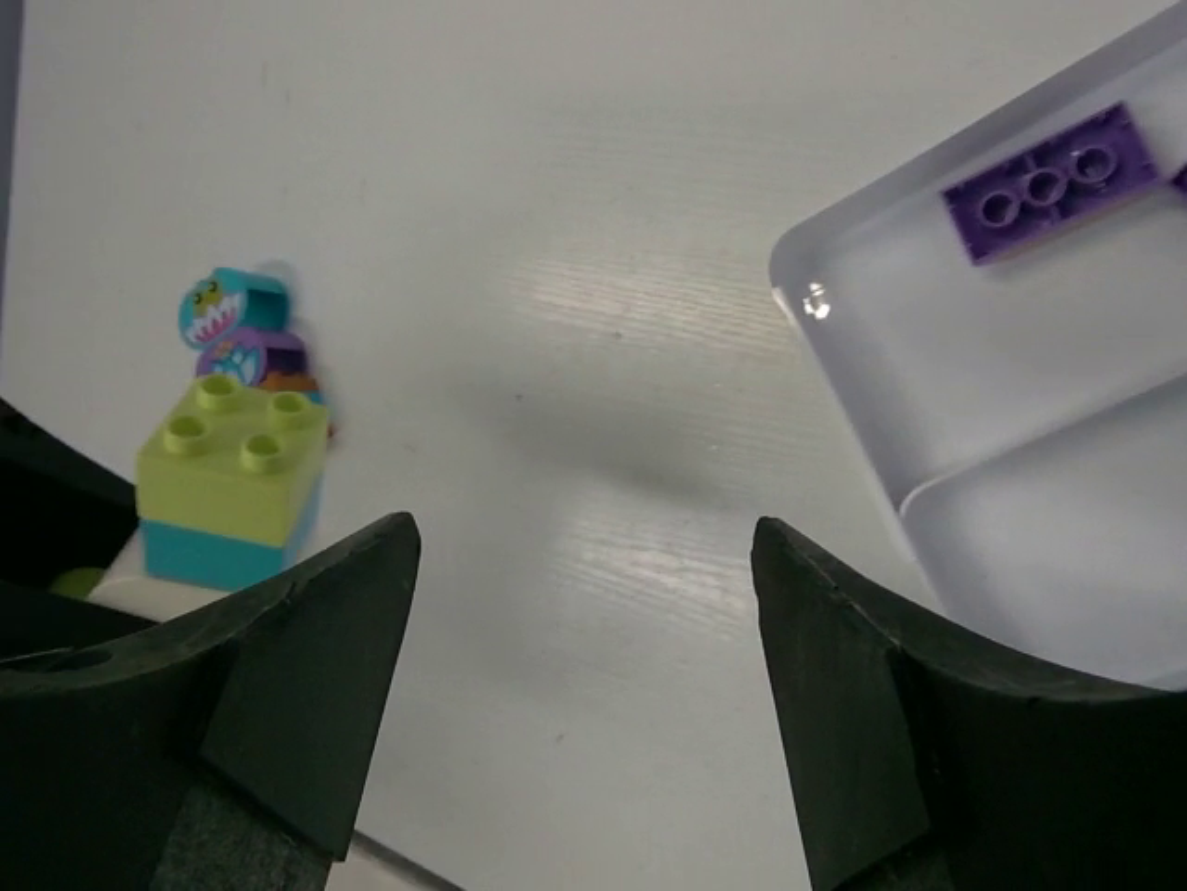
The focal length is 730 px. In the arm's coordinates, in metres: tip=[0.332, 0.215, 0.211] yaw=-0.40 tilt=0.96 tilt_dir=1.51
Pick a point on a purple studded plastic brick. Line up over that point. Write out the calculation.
Purple studded plastic brick: pixel (1095, 166)
Spot straight below the gripper: (789, 485)
Gap right in the picture: about 0.113 m
Gap up in the picture: about 0.116 m
Picture right, in the arm's axes = (cos(yaw), sin(yaw)) = (cos(-0.40), sin(-0.40)) = (0.921, -0.389)
Picture up, in the arm's axes = (-sin(yaw), cos(yaw)) = (0.389, 0.921)
Move = gap right * picture right + gap up * picture up = 0.113 * (0.921, -0.389) + 0.116 * (0.389, 0.921) = (0.149, 0.063) m
New position = tip + move = (0.332, 0.215) + (0.149, 0.063) = (0.481, 0.278) m
Length of the move = sqrt(0.149^2 + 0.063^2) = 0.162 m
Lined up before moving (within 0.02 m)? 0.162 >= 0.02, so no
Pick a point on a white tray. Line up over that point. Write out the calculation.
White tray: pixel (1011, 390)
Spot straight below the gripper: (789, 485)
Gap right in the picture: about 0.087 m
Gap up in the picture: about 0.039 m
Picture right, in the arm's axes = (cos(yaw), sin(yaw)) = (cos(-0.40), sin(-0.40)) = (0.921, -0.389)
Picture up, in the arm's axes = (-sin(yaw), cos(yaw)) = (0.389, 0.921)
Move = gap right * picture right + gap up * picture up = 0.087 * (0.921, -0.389) + 0.039 * (0.389, 0.921) = (0.095, 0.002) m
New position = tip + move = (0.332, 0.215) + (0.095, 0.002) = (0.427, 0.217) m
Length of the move = sqrt(0.095^2 + 0.002^2) = 0.095 m
Lined up before moving (within 0.02 m)? 0.095 >= 0.02, so no
